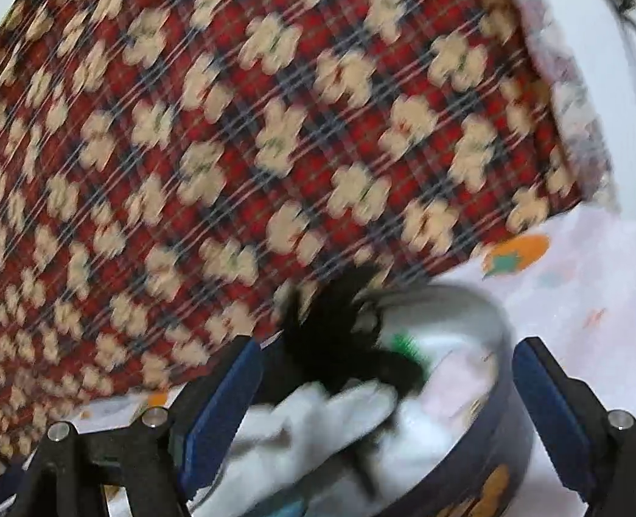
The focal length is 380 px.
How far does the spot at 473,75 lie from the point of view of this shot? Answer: approximately 37.8 cm
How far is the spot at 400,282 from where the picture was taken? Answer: approximately 48.1 cm
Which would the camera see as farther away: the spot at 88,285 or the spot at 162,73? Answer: the spot at 88,285
